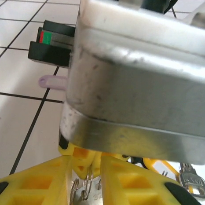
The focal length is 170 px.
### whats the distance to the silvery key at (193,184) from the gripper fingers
Roughly 11.8 centimeters.

